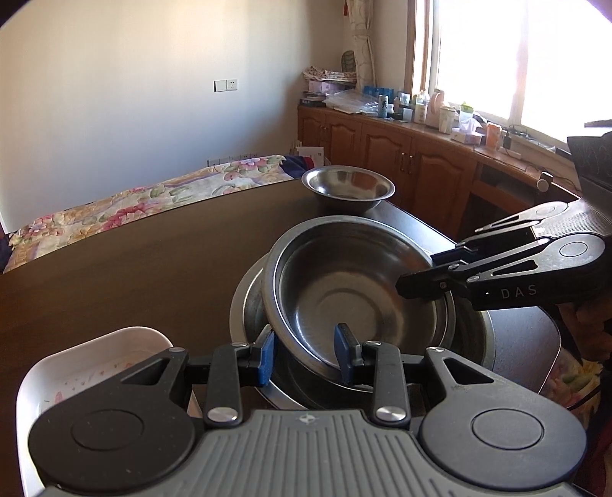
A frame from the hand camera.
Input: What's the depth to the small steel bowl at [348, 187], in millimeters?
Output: 419mm or so.
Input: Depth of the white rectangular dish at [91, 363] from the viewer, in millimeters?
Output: Approximately 156mm.
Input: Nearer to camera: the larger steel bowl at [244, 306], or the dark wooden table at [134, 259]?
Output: Pretty sure it's the larger steel bowl.
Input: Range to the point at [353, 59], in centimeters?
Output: It's 173.4cm away.
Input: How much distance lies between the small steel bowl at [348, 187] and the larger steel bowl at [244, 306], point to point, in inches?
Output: Straight line: 12.3in.
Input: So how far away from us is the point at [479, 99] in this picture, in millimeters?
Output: 1229mm or so.
